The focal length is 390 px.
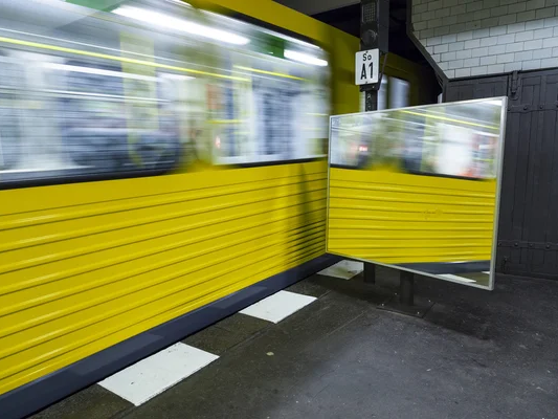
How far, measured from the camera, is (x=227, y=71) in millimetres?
2989

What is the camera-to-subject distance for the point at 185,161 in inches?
106

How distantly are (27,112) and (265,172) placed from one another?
1.87m

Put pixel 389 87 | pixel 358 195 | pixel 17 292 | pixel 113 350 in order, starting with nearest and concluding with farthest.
1. pixel 17 292
2. pixel 113 350
3. pixel 358 195
4. pixel 389 87

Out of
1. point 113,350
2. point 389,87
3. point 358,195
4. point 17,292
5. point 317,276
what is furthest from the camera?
point 389,87

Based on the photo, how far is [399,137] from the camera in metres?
3.01

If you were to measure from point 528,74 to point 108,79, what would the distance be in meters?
3.87

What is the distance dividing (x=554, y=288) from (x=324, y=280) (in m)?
2.15

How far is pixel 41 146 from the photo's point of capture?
1.96 meters

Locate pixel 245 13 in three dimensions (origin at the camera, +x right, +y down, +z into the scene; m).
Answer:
(-0.26, -1.54, 3.10)

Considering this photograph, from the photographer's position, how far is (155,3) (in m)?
2.46

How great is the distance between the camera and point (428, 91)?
5.93 metres

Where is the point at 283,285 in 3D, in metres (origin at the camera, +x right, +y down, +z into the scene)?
(0.04, 0.72, 3.77)

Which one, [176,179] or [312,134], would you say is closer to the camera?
[176,179]

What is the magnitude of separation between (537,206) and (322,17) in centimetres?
445

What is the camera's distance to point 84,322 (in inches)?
87.0

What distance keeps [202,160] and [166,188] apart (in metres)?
0.36

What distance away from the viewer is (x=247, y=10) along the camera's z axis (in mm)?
3115

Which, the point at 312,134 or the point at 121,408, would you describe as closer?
the point at 121,408

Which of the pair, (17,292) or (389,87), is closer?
(17,292)

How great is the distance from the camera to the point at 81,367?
2203 millimetres

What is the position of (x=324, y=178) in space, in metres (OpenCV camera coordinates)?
(0.48, -0.33, 4.18)

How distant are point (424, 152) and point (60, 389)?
2737 mm
